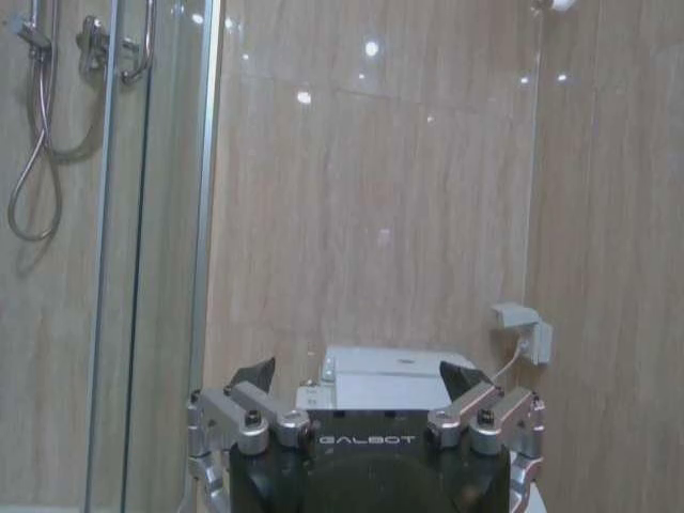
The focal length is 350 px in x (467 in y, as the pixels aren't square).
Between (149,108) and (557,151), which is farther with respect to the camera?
(557,151)

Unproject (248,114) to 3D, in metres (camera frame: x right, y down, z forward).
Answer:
(-0.297, -0.343, 1.039)

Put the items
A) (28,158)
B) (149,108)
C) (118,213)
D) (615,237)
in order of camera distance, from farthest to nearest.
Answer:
(28,158), (615,237), (149,108), (118,213)

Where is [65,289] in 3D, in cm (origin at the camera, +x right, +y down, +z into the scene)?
(-78.0, 4.3, 95.8)

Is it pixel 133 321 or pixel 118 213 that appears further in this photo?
pixel 133 321

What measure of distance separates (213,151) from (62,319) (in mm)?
536

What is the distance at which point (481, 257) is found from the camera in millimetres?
1125

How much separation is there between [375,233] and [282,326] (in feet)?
1.159

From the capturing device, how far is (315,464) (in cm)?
12.1

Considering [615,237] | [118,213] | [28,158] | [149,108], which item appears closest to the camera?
[118,213]

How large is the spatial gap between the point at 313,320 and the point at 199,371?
0.346 meters

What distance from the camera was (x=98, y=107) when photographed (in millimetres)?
966

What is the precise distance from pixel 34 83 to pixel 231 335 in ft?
2.455

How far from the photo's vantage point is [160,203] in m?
0.778

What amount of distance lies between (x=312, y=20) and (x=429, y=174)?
20.03 inches

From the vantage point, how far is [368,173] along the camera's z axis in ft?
3.552

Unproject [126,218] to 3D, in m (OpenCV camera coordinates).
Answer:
(-0.402, -0.067, 0.629)

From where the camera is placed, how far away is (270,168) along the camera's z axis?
3.429 ft

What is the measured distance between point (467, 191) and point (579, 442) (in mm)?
602

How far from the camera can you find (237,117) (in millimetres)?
1034

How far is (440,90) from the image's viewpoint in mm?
1114

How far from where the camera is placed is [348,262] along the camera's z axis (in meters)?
1.072
